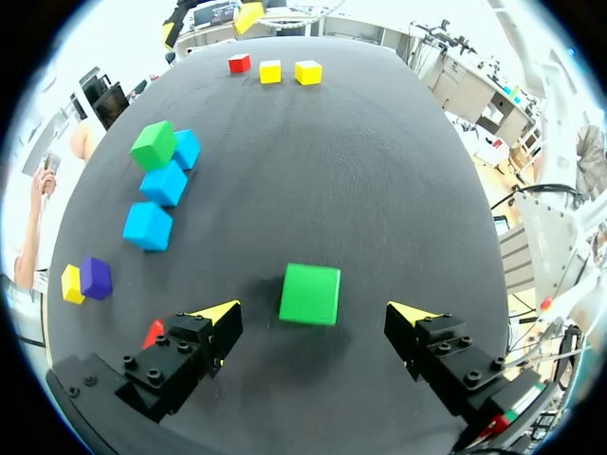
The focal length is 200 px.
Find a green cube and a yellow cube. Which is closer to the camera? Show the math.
Green cube: at (310, 286), depth ≈ 10.3 cm
Yellow cube: at (308, 71), depth ≈ 21.5 cm
Comparison: 10.3 < 21.5
Closer to the camera: green cube
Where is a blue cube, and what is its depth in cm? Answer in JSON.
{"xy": [163, 185], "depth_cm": 12.5}
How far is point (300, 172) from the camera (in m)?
0.168
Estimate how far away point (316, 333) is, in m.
0.119
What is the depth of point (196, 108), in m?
0.212
